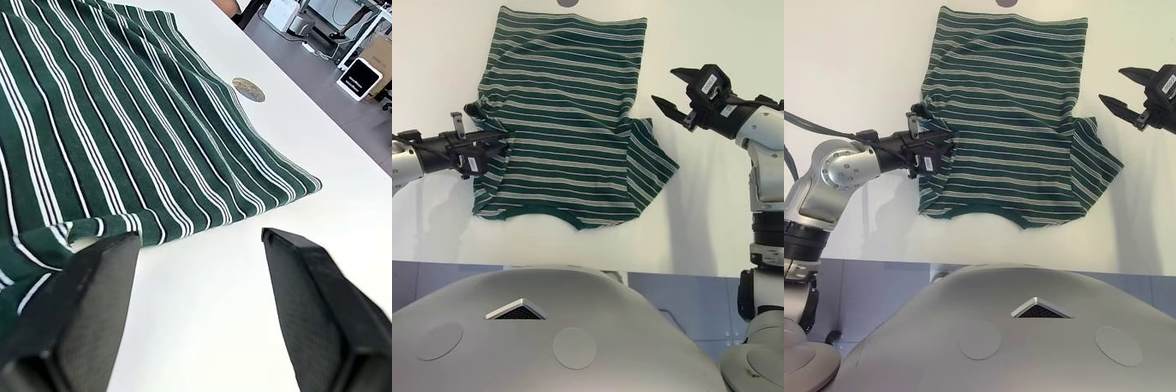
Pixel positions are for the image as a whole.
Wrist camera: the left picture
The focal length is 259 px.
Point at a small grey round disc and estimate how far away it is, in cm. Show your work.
Pixel: (249, 89)
Opposite edges: (233, 79), (264, 100)
Apparent size = √((264 − 233)² + (100 − 79)²) = 37 px
Physical size ≈ 5.5 cm
Distance = focal length × physical size / apparent size = 259 × 5.5 / 37 = 38.5 cm
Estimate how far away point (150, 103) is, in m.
0.258
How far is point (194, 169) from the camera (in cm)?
22.6
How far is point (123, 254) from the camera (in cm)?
8.5
